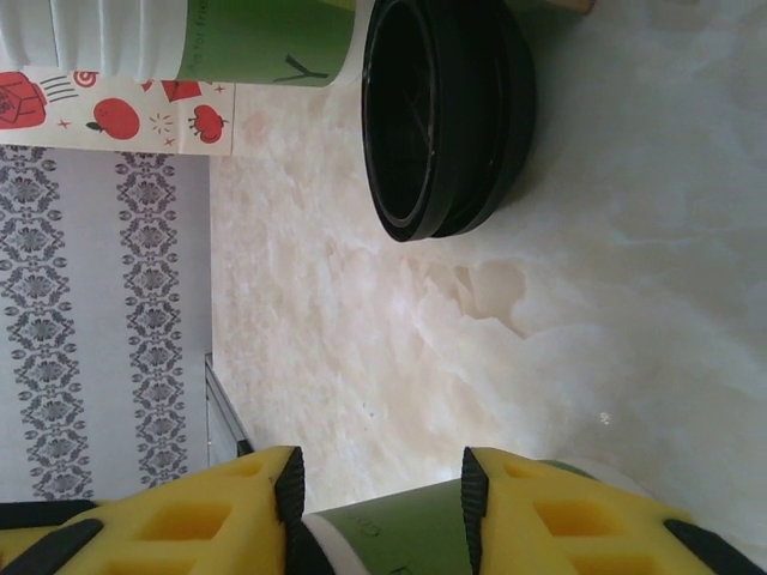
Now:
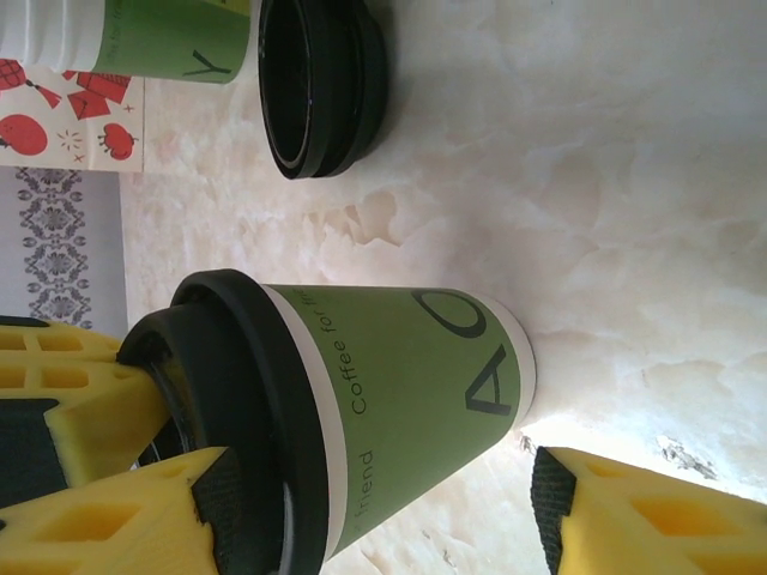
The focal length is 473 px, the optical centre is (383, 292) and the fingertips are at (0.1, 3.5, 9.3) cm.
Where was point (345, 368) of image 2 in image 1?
out of view
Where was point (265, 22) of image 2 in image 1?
[373, 41]
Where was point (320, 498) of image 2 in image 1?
out of view
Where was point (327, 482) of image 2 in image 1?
out of view
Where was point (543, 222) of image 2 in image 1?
[762, 387]
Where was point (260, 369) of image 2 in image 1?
out of view
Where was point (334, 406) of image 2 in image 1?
out of view
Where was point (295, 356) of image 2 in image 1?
out of view
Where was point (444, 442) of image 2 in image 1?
out of view
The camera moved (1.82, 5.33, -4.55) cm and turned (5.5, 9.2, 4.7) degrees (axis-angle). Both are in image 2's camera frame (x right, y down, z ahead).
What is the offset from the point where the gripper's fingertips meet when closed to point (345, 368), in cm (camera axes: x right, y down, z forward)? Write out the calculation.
Match in image 1: out of view, so can't triangulate
Depth by eye ~ 11.2 cm
Right of the camera = (x - centre x) * depth / focal length = (345 - 383) * 11.2 / 473 = -0.9 cm
Down from the camera = (y - centre y) * depth / focal length = (368 - 292) * 11.2 / 473 = 1.8 cm
From the fingertips = (right, down, depth) - fingertips = (-0.9, 1.8, 11.2) - (0.1, 3.5, 9.3) = (-1.0, -1.7, 1.9) cm
Would the fingertips close on that exact spot? no
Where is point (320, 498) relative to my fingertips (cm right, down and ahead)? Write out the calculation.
Match in image 1: out of view, so can't triangulate
Depth by eye ~ 10.1 cm
Right of the camera = (x - centre x) * depth / focal length = (320 - 383) * 10.1 / 473 = -1.3 cm
Down from the camera = (y - centre y) * depth / focal length = (498 - 292) * 10.1 / 473 = 4.4 cm
From the fingertips = (right, down, depth) - fingertips = (-1.3, 4.4, 10.1) - (0.1, 3.5, 9.3) = (-1.4, 0.9, 0.8) cm
Would the fingertips close on that exact spot? maybe
